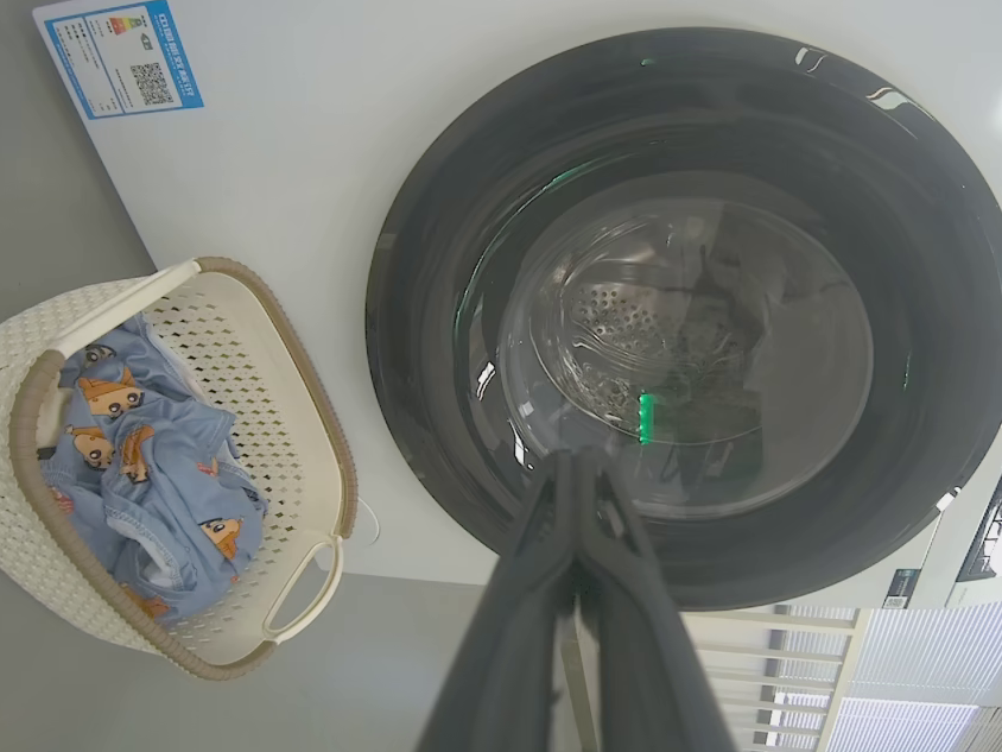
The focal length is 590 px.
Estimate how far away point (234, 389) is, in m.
0.507
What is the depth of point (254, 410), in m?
0.521
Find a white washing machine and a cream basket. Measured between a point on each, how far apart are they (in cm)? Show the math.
White washing machine: at (747, 217), depth ≈ 41.3 cm
Cream basket: at (208, 307), depth ≈ 45.7 cm
Difference across the image ≈ 41.8 cm
Depth difference = 45.7 - 41.3 = 4.4 cm
Distance = sqrt(difference across the image^2 + depth difference^2) = sqrt(41.8^2 + 4.4^2) = 42.0 cm
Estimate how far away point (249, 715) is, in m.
0.606
